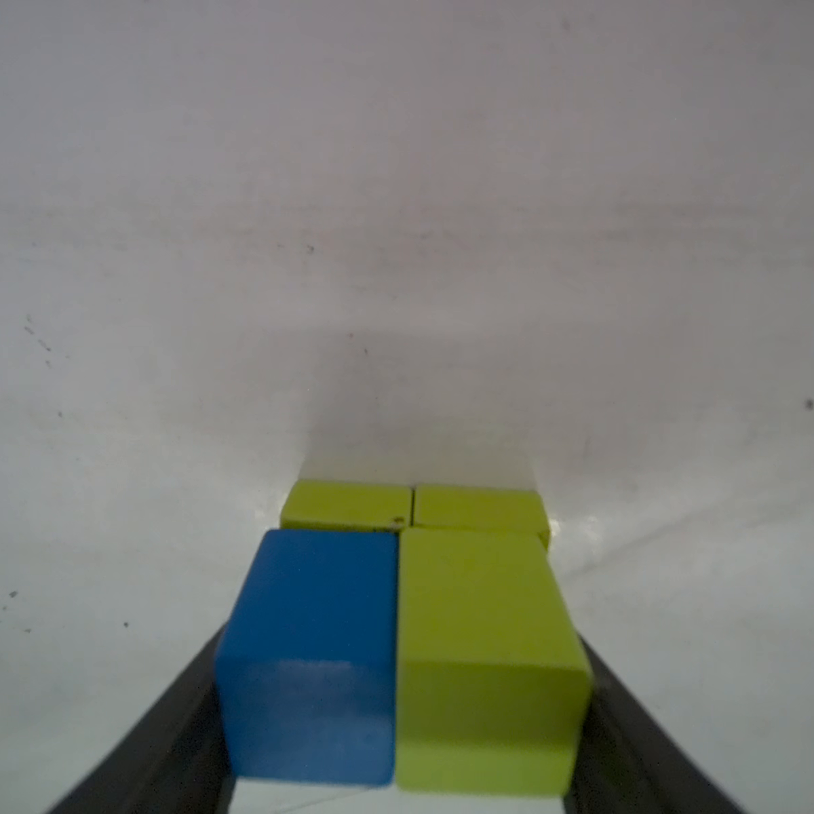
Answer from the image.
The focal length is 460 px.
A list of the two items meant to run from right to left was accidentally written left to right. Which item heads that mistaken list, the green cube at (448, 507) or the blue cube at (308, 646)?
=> The blue cube.
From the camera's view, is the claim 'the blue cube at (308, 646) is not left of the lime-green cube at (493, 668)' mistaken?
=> Yes.
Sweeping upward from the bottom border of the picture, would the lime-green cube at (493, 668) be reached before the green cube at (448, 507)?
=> Yes.
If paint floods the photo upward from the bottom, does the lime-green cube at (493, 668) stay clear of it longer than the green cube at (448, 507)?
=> No.
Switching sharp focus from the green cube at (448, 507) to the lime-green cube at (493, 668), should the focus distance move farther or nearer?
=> Nearer.
